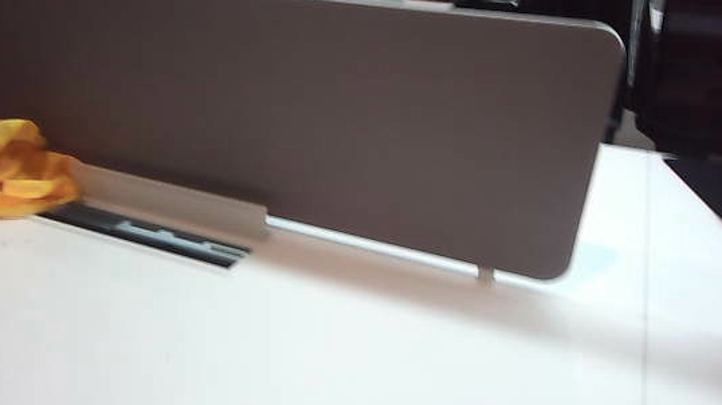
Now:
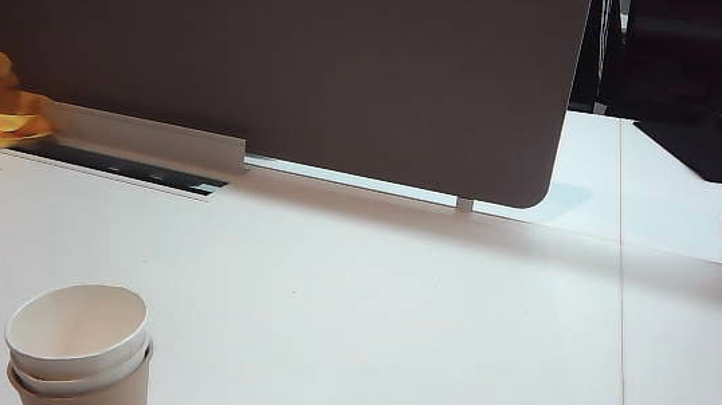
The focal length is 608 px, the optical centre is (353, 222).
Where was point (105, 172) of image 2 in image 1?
[130, 242]
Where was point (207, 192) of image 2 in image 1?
[229, 263]
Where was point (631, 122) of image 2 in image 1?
[661, 159]
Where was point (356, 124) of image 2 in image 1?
[376, 194]
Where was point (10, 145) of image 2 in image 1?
[38, 211]
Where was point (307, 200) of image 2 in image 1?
[328, 271]
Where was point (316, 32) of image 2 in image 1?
[334, 107]
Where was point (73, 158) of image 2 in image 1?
[99, 226]
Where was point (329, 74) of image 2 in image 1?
[348, 147]
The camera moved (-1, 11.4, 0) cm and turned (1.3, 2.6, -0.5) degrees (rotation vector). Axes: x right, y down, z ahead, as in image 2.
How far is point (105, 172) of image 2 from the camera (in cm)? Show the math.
Match in image 1: (130, 242)
Lens distortion: small
Without the rotation = (130, 242) rotated by (-1.3, -2.6, 0.5) degrees = (98, 254)
Parallax in y = 254 − 172 = 82 px
Pixels from centre = 254 − 222 = 32 px
Depth = (focal length × move down − pixels from centre × move ahead) / parallax = (608 × 11.4 − 32 × 0) / 82 = (6931.2 − 0) / 82 = 6931.2 / 82 = 84.5 cm
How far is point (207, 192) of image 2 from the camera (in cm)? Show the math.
Match in image 1: (229, 263)
Lens distortion: small
Without the rotation = (229, 263) rotated by (-1.3, -2.6, 0.5) degrees = (199, 276)
Parallax in y = 276 − 192 = 84 px
Pixels from centre = 276 − 222 = 54 px
Depth = (focal length × move down − pixels from centre × move ahead) / parallax = (608 × 11.4 − 54 × 0) / 84 = (6931.2 − 0) / 84 = 6931.2 / 84 = 82.5 cm
